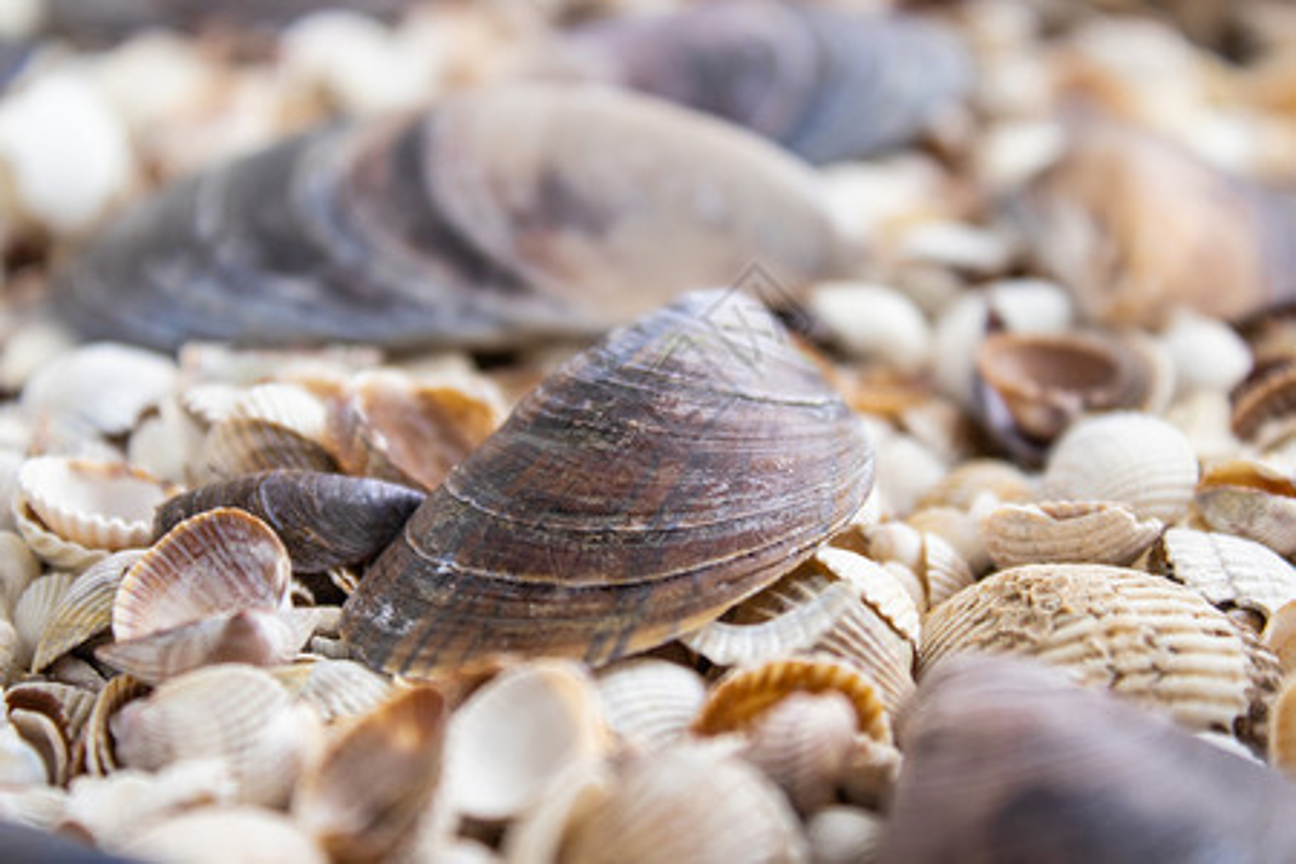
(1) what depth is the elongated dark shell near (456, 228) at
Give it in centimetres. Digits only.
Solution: 19.7
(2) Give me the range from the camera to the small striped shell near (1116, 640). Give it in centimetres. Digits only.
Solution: 12.9
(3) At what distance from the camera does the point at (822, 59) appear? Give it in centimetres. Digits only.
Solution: 26.5
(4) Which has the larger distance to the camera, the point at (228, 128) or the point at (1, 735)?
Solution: point at (228, 128)
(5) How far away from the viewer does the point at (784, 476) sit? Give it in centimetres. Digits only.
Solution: 13.8
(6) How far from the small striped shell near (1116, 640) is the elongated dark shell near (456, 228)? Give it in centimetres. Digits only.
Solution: 9.3
